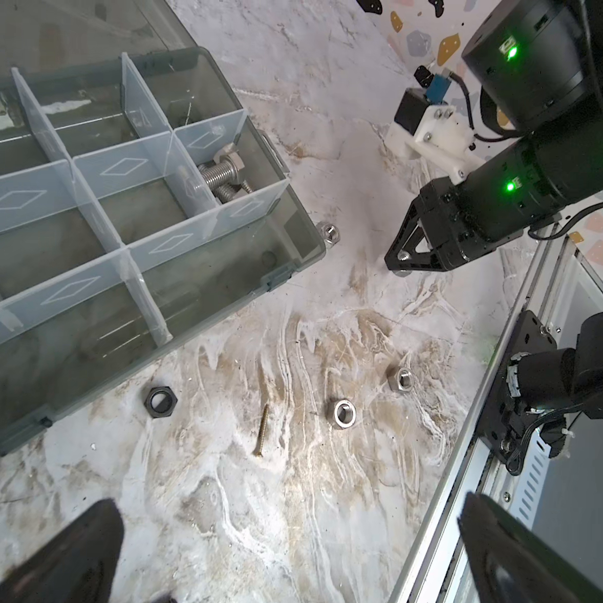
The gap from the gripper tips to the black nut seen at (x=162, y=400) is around 19.5 cm.
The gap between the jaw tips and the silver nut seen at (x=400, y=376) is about 28.8 cm.
